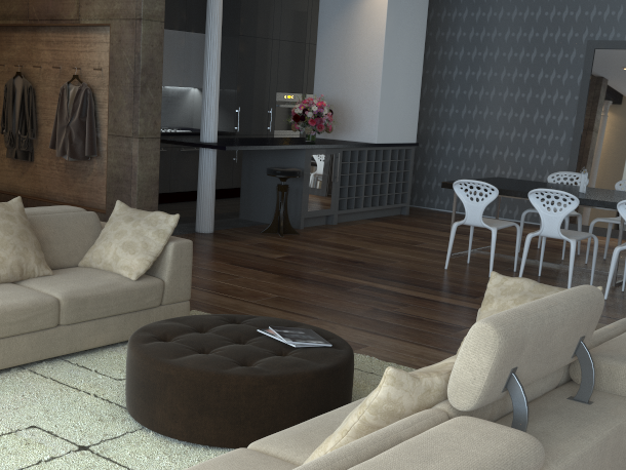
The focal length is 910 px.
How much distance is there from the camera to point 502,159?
39.6ft

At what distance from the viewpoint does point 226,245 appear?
8764mm

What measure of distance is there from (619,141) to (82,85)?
6347mm

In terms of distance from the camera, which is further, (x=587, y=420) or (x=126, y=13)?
(x=126, y=13)

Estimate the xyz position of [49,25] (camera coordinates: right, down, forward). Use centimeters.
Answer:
(-248, -198, 852)

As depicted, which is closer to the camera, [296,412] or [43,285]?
[296,412]

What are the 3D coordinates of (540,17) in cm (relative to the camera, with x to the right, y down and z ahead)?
(281, -269, 1163)

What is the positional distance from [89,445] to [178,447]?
364 millimetres

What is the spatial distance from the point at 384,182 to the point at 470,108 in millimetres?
1751

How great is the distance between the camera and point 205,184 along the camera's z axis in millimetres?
9358

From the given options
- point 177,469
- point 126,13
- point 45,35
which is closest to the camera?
point 177,469

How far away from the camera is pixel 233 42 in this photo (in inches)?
481

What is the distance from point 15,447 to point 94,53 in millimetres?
5416

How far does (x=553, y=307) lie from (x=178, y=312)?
10.4ft

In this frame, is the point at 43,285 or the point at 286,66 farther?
the point at 286,66

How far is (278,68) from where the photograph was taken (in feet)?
42.3

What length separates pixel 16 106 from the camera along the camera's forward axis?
29.6 feet

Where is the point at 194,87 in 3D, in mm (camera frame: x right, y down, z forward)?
(-1593, -1972, 12200)

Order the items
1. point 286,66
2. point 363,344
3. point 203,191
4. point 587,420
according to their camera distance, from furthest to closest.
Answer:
point 286,66, point 203,191, point 363,344, point 587,420

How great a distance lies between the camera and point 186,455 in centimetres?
366

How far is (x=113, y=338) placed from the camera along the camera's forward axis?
199 inches

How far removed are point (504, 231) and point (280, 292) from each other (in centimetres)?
488

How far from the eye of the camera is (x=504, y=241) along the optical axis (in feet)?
33.5
